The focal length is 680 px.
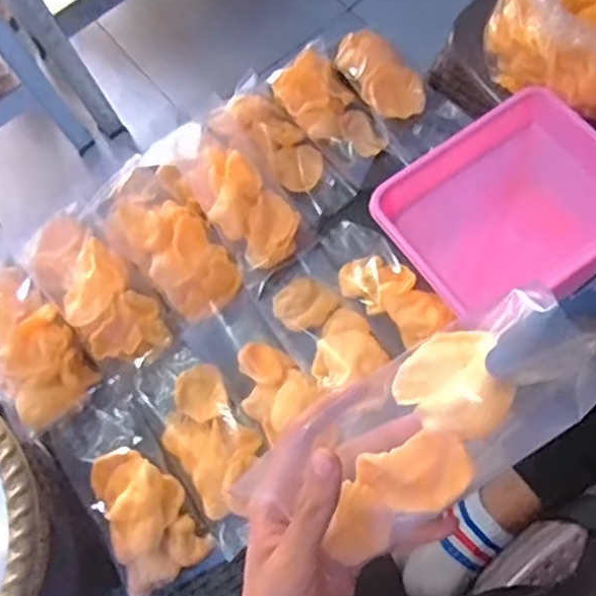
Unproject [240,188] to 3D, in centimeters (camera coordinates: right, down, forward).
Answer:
(-5.8, -11.0, 68.1)

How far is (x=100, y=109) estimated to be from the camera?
130.3 cm

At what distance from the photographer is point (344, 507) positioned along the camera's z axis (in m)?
0.37

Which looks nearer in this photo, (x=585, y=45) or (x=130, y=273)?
(x=585, y=45)

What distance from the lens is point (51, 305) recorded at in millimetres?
673

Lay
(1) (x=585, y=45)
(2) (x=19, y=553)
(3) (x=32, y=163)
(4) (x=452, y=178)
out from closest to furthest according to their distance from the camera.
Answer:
(2) (x=19, y=553) → (1) (x=585, y=45) → (4) (x=452, y=178) → (3) (x=32, y=163)

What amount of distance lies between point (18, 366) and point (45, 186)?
0.80 m

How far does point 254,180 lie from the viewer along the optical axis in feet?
2.26

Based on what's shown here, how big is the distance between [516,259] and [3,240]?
3.470ft

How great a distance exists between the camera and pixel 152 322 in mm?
680

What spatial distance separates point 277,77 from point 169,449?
1.384ft

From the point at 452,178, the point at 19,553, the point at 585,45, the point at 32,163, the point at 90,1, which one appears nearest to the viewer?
the point at 19,553

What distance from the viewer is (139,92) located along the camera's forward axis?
1440 mm

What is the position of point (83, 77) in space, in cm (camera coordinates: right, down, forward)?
(-37.7, -38.8, 120.7)

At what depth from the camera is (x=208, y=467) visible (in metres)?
0.64

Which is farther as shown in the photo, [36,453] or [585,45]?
[36,453]

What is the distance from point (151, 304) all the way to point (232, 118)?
22.3 centimetres

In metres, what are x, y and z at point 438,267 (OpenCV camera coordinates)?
(0.138, -0.030, 0.664)

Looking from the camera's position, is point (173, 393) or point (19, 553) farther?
point (173, 393)

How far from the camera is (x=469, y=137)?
26.35 inches

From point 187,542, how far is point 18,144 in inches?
38.89

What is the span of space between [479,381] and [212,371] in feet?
1.27

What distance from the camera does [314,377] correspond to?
0.65 metres
